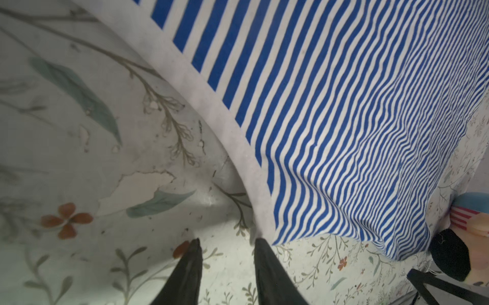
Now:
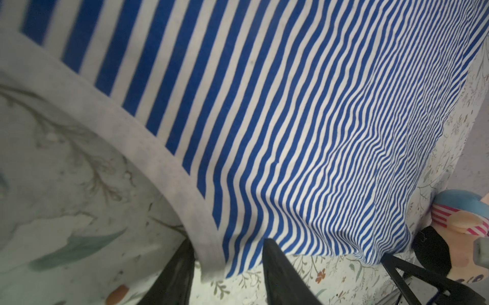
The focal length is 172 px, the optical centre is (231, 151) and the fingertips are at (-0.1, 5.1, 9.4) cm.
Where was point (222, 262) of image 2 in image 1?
[273, 229]
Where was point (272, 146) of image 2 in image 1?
[313, 129]
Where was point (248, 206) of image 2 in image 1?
[293, 181]
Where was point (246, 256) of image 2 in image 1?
[292, 227]
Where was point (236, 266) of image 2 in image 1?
[282, 236]
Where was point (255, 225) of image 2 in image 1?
[299, 199]
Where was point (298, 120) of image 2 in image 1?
[336, 107]
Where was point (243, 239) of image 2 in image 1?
[290, 210]
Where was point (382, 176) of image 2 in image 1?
[406, 170]
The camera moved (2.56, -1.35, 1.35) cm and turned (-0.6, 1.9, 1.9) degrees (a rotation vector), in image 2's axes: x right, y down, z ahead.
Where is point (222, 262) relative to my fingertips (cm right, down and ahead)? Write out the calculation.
In image 1: (273, 229)
Lens distortion: small
With the camera's turn undone = (273, 229) rotated by (0.6, -1.9, -1.9) degrees = (269, 225)
Parallax in x = 269 − 222 = 47 px
Pixels from centre = 269 − 231 = 38 px
Depth = (focal length × move right − pixels from centre × move ahead) / parallax = (172 × 2.56 − 38 × 1.35) / 47 = (440.32 − 51.3) / 47 = 389.02 / 47 = 8.3 cm
Right of the camera ≈ -0.4 cm
Down from the camera ≈ 5.0 cm
From the fingertips = (right, down, depth) − fingertips = (-0.4, 5.0, 8.3) − (-0.1, 5.1, 9.4) = (-0.3, -0.1, -1.1) cm
Would the fingertips close on that exact spot? yes
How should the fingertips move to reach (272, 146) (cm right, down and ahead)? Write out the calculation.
In image 1: (313, 129)
Lens distortion: small
With the camera's turn undone = (313, 129) rotated by (0.6, -1.9, -1.9) degrees = (305, 125)
Parallax in x = 305 − 272 = 33 px
Pixels from centre = 305 − 231 = 74 px
Depth = (focal length × move right − pixels from centre × move ahead) / parallax = (172 × 2.56 − 74 × 1.35) / 33 = (440.32 − 99.9) / 33 = 340.42 / 33 = 10.3 cm
Right of the camera = (x − centre x) × depth / focal length = (272 − 231) × 10.3 / 172 = 2.5 cm
Down from the camera = (y − centre y) × depth / focal length = (146 − 151) × 10.3 / 172 = -0.3 cm
From the fingertips = (right, down, depth) − fingertips = (2.5, -0.3, 10.3) − (-0.1, 5.1, 9.4) = (2.6, -5.4, 0.9) cm
Would the fingertips close on that exact spot? no
